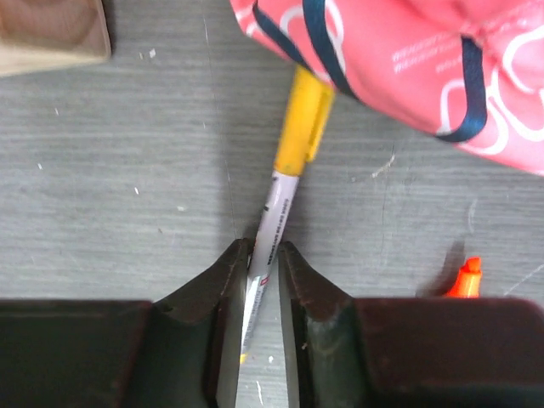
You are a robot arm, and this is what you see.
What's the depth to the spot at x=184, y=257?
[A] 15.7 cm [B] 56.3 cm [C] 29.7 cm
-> A
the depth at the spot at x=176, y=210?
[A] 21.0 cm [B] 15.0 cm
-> B
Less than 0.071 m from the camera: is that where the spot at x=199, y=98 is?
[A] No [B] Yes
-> A
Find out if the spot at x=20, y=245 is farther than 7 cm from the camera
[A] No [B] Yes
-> B
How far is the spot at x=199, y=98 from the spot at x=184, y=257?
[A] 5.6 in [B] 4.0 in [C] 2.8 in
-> C
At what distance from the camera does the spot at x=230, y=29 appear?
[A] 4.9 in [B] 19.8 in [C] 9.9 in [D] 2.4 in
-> A
